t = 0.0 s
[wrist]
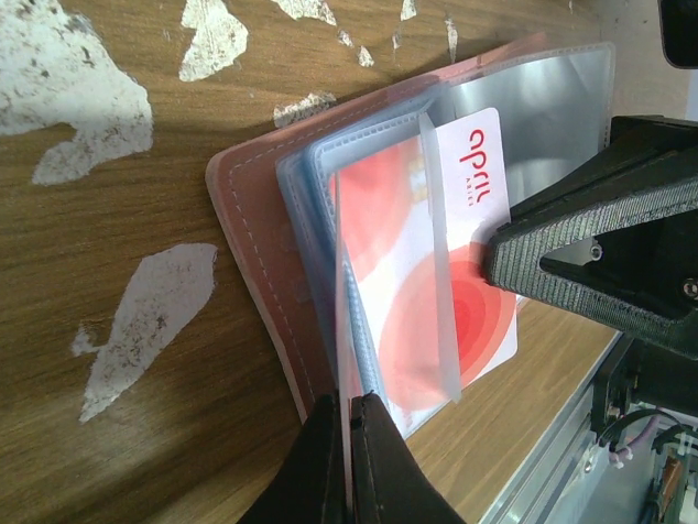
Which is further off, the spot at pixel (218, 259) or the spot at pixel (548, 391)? The spot at pixel (548, 391).
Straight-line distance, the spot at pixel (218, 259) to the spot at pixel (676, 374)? Around 42.8 cm.
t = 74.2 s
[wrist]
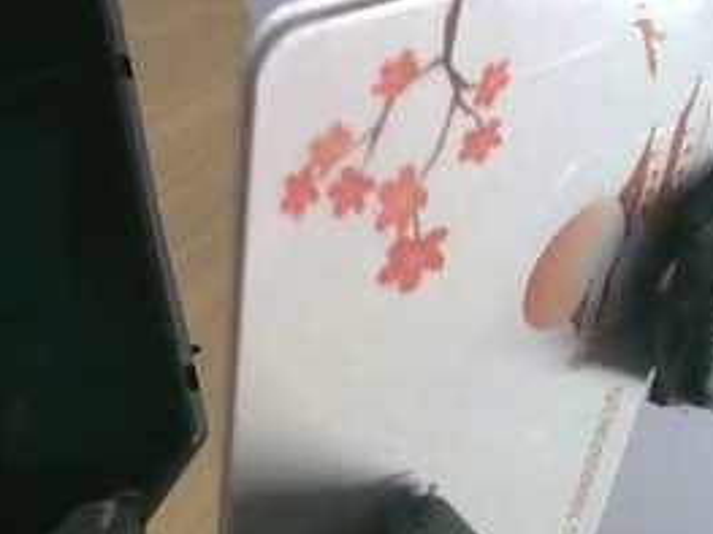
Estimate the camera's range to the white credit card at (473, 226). Around 7.6 cm.
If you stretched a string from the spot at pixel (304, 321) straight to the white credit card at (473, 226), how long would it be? Around 1.5 cm.
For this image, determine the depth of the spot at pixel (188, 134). Around 51.4 cm.
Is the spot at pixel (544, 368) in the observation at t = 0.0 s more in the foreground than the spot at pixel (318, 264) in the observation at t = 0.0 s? Nope.
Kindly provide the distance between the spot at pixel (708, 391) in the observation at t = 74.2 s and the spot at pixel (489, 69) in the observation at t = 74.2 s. Around 4.2 cm.
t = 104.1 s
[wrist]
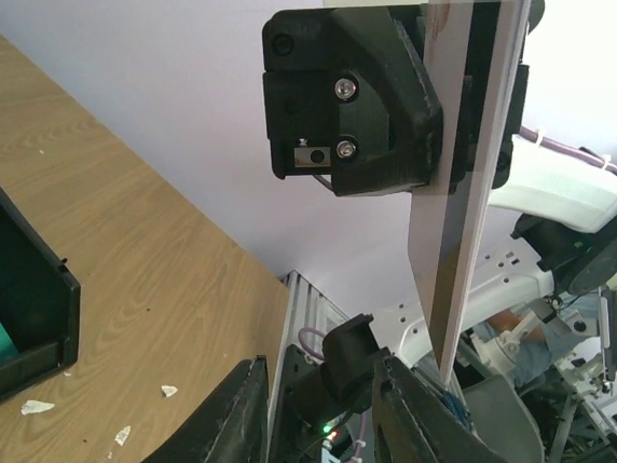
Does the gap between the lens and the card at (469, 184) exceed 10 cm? Nope.
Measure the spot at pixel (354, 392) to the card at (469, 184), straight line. Around 43.4 cm.
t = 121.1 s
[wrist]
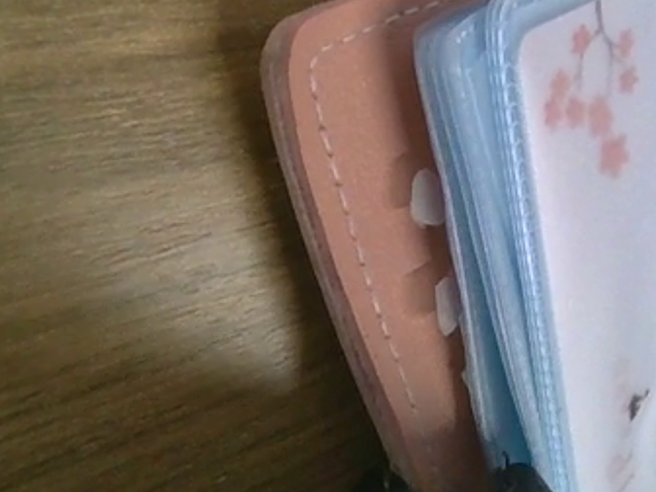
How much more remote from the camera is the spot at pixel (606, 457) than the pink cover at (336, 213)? Around 2.7 cm.
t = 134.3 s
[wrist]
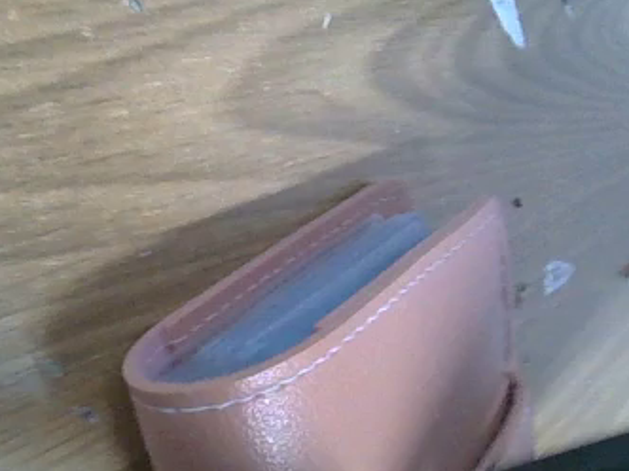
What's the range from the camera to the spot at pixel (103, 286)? Around 9.1 cm.
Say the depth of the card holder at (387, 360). Around 10.0 cm.
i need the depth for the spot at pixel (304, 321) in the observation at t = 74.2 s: Around 7.0 cm.
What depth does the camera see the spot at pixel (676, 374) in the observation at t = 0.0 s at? Around 36.8 cm.
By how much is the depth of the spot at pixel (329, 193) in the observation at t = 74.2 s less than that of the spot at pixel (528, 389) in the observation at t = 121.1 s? 2.6 cm.
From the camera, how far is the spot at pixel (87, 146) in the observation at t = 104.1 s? Around 58.2 cm.
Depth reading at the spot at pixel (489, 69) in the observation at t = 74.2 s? Around 6.8 cm.
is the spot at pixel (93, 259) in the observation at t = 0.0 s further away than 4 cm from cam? Yep.
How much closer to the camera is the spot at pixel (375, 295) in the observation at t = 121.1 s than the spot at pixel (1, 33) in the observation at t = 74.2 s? 21.7 cm.
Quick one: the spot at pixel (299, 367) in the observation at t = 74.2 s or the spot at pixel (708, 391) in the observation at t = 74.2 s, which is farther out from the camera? The spot at pixel (708, 391) in the observation at t = 74.2 s.
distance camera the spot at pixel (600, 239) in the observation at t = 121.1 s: Around 9.2 cm.
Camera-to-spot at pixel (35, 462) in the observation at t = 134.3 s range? Around 8.4 cm.
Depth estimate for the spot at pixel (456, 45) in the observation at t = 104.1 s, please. Around 7.8 cm.
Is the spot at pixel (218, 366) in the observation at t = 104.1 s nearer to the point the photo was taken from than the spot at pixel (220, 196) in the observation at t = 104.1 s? Yep.
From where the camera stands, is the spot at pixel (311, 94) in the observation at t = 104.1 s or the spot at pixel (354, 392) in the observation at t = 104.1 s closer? The spot at pixel (311, 94) in the observation at t = 104.1 s.
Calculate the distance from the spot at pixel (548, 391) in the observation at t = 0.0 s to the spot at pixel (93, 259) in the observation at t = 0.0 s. Around 26.2 cm.
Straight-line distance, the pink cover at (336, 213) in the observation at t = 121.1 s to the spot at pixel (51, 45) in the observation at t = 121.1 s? Around 2.9 cm.
